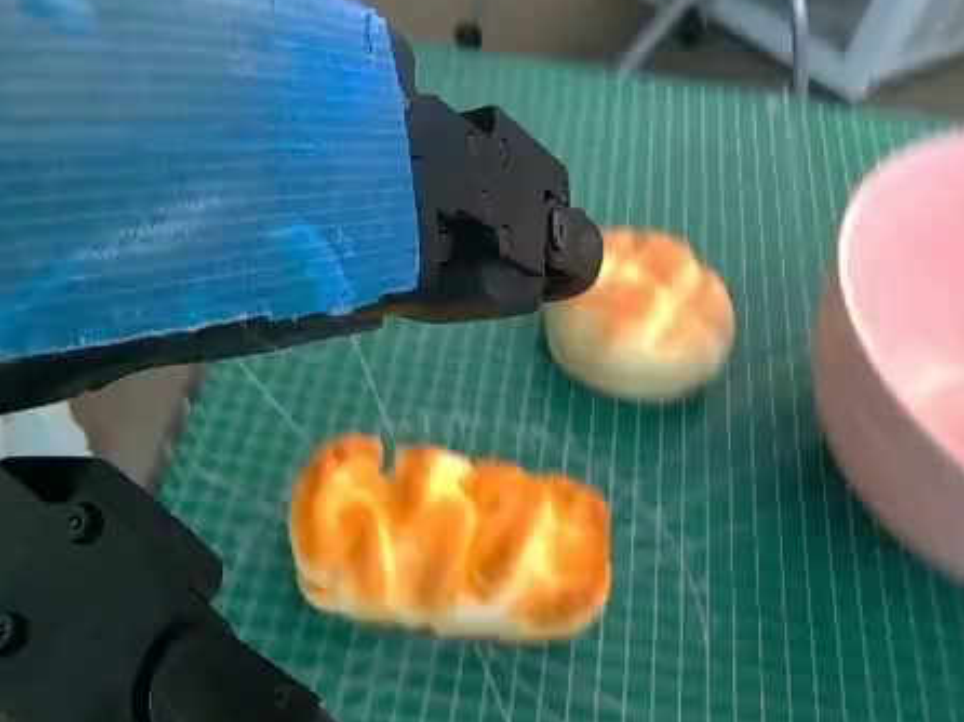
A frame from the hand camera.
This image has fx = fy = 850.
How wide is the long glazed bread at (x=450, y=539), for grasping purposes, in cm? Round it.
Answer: 6 centimeters
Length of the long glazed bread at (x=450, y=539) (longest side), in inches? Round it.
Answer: 4 inches
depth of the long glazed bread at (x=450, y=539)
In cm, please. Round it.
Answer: 27 centimeters
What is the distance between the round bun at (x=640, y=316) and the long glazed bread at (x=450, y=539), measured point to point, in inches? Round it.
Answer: 5 inches
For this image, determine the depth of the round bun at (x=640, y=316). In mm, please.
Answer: 327 millimeters
